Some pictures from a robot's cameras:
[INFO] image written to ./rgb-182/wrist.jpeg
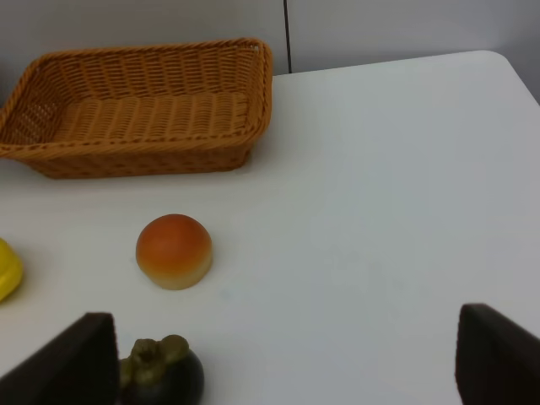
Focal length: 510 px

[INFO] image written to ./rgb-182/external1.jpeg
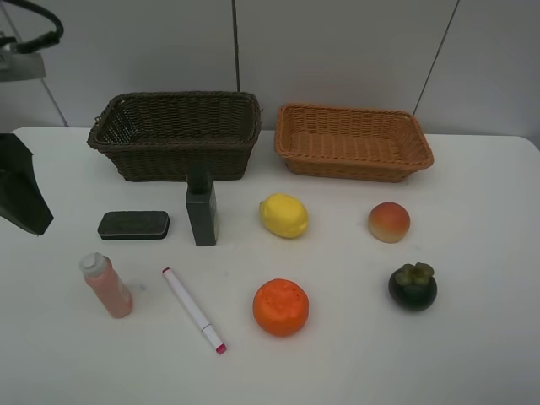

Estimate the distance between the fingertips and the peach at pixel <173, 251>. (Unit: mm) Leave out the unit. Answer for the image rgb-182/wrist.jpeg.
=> 319
